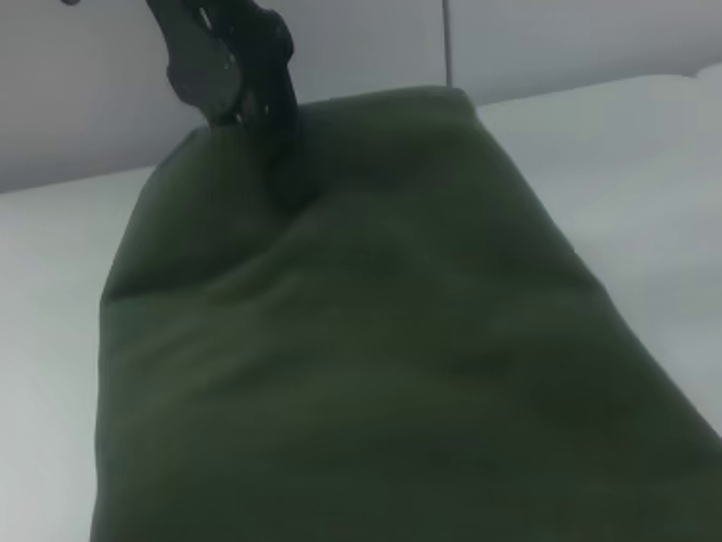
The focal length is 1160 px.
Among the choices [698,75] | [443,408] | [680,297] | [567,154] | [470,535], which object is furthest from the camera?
[698,75]

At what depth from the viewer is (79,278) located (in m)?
0.581

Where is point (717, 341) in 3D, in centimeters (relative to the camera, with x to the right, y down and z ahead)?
(14.0, 2.8, 46.1)

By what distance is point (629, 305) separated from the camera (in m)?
0.499

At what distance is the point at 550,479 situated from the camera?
0.372 m

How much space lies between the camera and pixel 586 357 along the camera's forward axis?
0.429 metres

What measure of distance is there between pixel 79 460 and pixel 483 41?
466mm

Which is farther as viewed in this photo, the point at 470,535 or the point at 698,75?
the point at 698,75

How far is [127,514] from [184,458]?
0.100 ft

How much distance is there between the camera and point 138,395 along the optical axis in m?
0.443

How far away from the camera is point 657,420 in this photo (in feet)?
1.301

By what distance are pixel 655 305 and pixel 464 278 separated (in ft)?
0.274

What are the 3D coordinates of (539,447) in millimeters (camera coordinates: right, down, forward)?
(60, 59, 388)

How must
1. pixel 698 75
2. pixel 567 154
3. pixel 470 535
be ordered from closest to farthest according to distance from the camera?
pixel 470 535
pixel 567 154
pixel 698 75

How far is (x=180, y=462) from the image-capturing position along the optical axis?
1.284 ft

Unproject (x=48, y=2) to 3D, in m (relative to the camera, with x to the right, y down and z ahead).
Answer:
(-0.188, -0.161, 0.713)

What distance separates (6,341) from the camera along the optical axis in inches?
20.59

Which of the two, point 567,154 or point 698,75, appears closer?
point 567,154

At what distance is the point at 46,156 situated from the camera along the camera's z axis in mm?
749

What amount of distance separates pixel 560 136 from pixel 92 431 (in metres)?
0.370

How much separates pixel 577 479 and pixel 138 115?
467 mm

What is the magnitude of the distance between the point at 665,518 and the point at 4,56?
0.522 metres

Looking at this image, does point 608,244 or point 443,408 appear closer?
point 443,408
